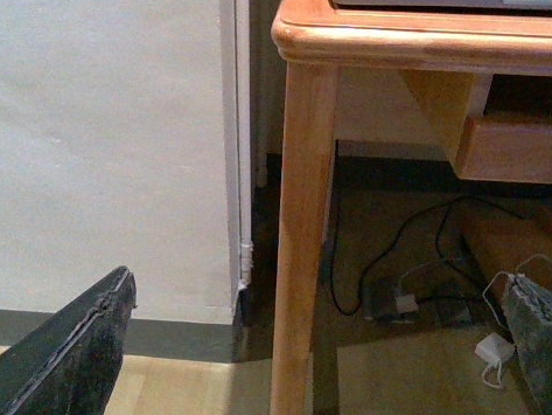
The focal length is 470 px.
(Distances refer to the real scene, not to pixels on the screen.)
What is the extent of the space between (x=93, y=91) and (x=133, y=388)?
0.576 meters

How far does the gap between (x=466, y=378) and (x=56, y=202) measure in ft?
2.768

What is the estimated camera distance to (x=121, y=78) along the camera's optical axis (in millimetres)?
653

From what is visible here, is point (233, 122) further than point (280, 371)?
Yes

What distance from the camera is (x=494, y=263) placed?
3.849 feet

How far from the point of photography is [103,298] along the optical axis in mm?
86

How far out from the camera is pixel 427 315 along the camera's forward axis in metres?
1.091

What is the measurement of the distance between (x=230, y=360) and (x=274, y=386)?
0.456 metres

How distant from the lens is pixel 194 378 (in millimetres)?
935

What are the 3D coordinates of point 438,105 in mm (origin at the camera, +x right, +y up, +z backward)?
(140, 88, -398)

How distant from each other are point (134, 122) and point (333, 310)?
0.650 metres

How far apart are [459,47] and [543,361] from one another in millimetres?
259

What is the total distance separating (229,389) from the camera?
2.996ft

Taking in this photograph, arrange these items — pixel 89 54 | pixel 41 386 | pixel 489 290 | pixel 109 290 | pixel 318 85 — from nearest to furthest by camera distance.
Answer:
pixel 41 386, pixel 109 290, pixel 318 85, pixel 89 54, pixel 489 290

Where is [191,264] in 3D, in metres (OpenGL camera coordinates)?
(-0.151, -0.102, -0.841)

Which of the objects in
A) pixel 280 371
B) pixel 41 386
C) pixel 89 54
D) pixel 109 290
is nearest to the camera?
pixel 41 386

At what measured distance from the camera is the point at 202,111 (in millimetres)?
681

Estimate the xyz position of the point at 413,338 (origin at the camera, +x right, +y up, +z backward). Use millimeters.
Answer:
(302, -287, -1030)

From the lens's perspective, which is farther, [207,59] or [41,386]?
[207,59]

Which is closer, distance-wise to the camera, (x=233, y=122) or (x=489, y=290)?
(x=233, y=122)

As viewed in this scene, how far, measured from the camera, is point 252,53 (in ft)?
2.514

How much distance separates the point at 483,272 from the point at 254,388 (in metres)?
0.666

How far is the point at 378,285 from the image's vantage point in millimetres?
1169
